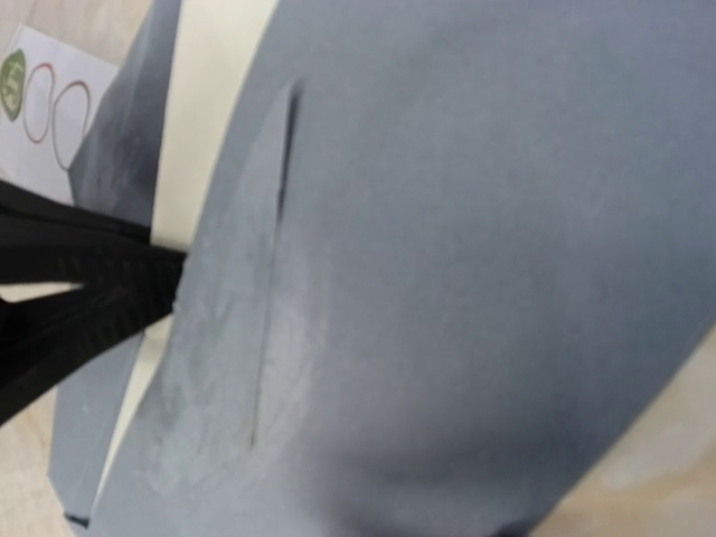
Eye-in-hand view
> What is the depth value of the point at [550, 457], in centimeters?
About 8.7 cm
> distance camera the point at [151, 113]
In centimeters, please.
About 15.0 cm
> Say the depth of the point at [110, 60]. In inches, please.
About 6.9 in
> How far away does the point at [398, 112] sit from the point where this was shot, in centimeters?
About 9.7 cm
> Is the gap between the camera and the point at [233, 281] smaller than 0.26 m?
Yep
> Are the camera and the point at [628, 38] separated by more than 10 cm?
Nope
